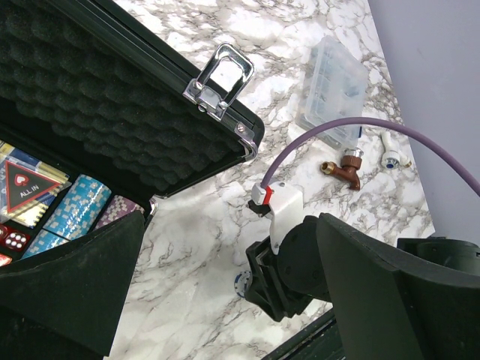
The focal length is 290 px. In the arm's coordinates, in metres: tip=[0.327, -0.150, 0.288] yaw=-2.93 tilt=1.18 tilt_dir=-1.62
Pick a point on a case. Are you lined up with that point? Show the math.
Case: at (102, 101)
Going straight down, the gripper lands at: (125, 240)
Gap right in the picture ≈ -0.056 m
Gap up in the picture ≈ 0.105 m
Picture right, in the arm's axes = (cos(yaw), sin(yaw)) = (cos(-2.93), sin(-2.93)) = (-0.978, -0.210)
Picture up, in the arm's axes = (-sin(yaw), cos(yaw)) = (0.210, -0.978)
Move = gap right · picture right + gap up · picture up = -0.056 · (-0.978, -0.210) + 0.105 · (0.210, -0.978) = (0.077, -0.091) m
New position = tip + move = (0.327, -0.150) + (0.077, -0.091) = (0.404, -0.241) m
Length of the move = √(0.077² + (-0.091)²) = 0.119 m
Lined up (within 0.02 m)? 0.119 ≥ 0.02, so no
